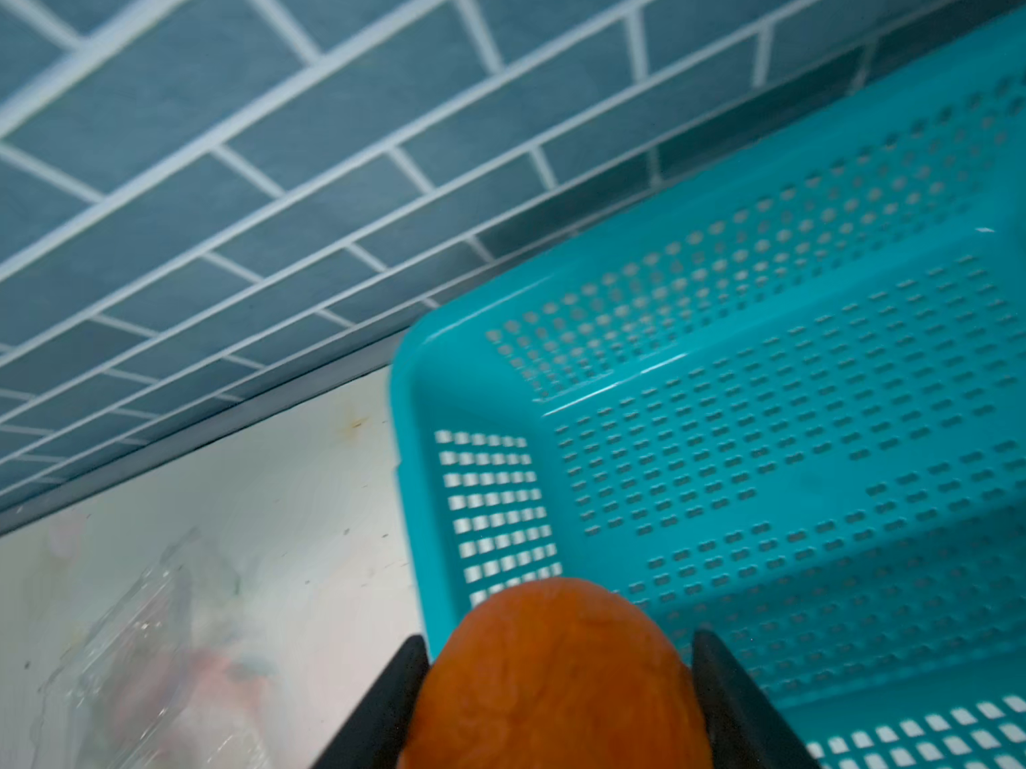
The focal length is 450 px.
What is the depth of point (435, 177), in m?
0.254
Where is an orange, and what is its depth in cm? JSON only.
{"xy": [554, 696], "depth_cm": 6.9}
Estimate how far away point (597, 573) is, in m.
0.278
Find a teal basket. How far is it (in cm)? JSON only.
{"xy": [818, 408], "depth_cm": 26.0}
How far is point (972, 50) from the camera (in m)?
0.179
